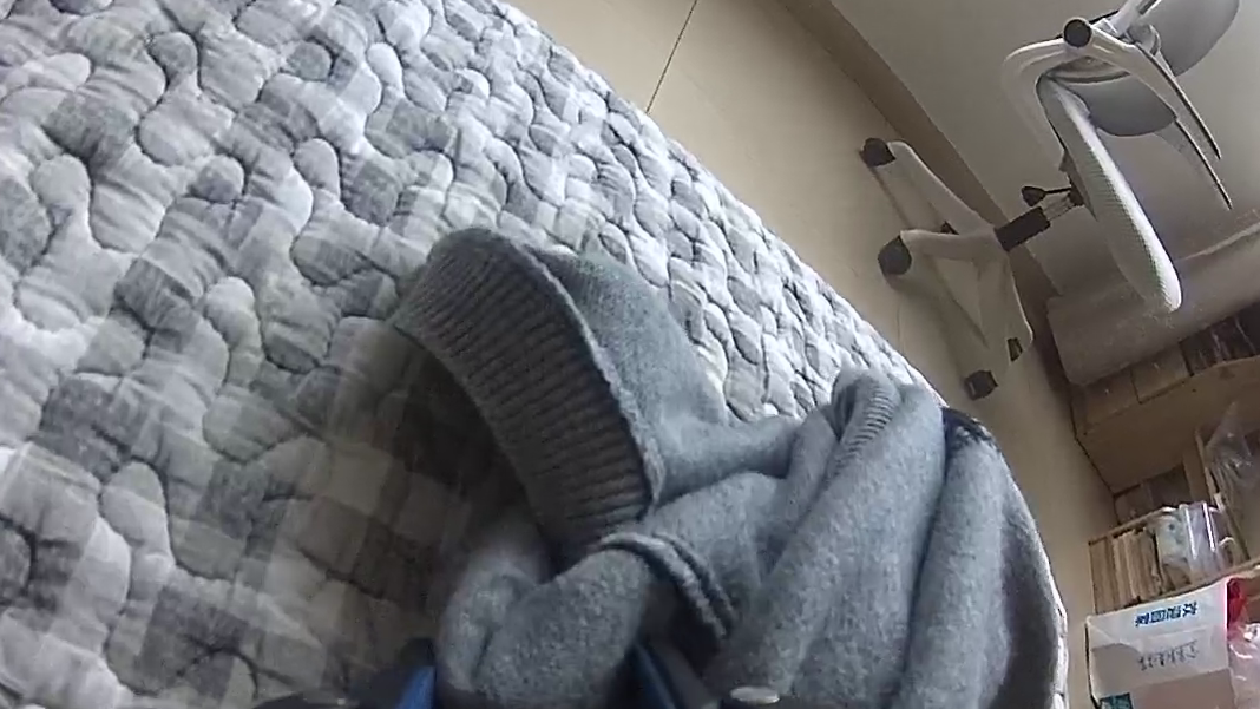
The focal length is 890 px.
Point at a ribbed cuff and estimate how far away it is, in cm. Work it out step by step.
Position in the image: (486, 307)
Opposite edges: (484, 419), (593, 341)
Apparent size = sqrt((593 - 484)^2 + (419 - 341)^2) = 134 px
Actual size: about 2.6 cm
Distance = focal length * actual size / apparent size = 890 * 2.6 / 134 = 17.3 cm
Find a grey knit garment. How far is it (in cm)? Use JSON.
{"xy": [853, 557], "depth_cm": 15.9}
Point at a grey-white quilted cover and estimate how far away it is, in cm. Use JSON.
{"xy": [47, 104], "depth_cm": 15.6}
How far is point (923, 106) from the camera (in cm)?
187.3
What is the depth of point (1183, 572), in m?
1.502
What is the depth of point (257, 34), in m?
0.200
